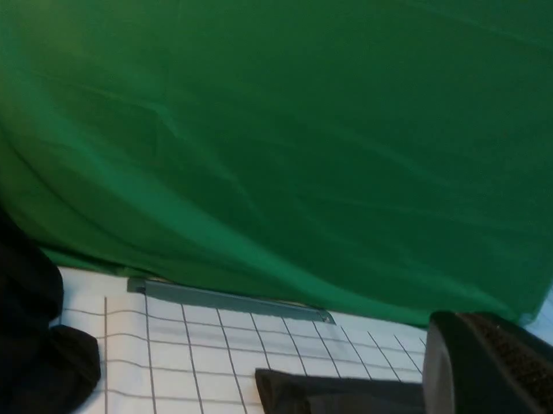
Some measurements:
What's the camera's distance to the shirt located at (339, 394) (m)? 0.579 meters.
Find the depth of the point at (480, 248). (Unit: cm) 82.2 centimeters.
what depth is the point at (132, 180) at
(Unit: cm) 63.2 centimeters.
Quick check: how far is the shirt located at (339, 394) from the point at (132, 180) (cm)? 34.8 centimeters.
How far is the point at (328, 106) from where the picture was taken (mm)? 657 millimeters.
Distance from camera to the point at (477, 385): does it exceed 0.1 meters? No.
